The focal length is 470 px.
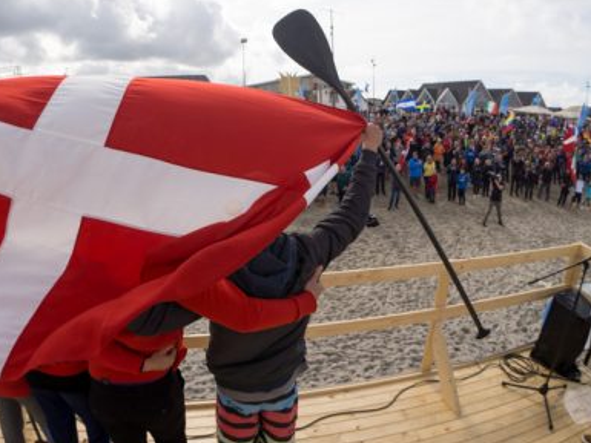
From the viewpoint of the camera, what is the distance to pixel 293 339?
2266mm

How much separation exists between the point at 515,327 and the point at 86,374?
1061 centimetres

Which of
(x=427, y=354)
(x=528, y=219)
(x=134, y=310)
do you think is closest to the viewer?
(x=134, y=310)

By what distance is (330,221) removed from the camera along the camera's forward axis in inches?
92.6

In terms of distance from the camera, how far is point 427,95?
65153 mm

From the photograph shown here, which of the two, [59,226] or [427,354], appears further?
[427,354]

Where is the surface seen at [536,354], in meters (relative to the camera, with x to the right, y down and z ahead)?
(2.16, 1.21, 4.63)

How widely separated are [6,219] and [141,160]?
67 cm

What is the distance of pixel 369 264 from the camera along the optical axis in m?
14.2

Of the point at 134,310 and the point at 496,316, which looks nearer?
the point at 134,310

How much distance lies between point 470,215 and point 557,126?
1067 inches

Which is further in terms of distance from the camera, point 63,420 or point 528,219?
point 528,219

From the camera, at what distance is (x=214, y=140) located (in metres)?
2.21

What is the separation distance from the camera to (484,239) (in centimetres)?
1674

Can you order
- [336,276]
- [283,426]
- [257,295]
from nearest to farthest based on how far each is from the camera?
[257,295], [283,426], [336,276]

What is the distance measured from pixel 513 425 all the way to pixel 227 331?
9.11 ft

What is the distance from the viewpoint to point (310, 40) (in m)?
2.41

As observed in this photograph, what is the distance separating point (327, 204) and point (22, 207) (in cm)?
1630

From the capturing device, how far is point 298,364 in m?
2.35

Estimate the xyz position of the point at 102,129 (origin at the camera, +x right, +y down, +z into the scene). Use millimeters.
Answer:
(-935, -446, 2148)

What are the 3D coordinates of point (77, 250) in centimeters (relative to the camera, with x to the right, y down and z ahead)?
(-94, 13, 190)

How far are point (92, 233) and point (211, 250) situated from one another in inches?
24.3

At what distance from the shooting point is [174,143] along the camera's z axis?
2173 millimetres
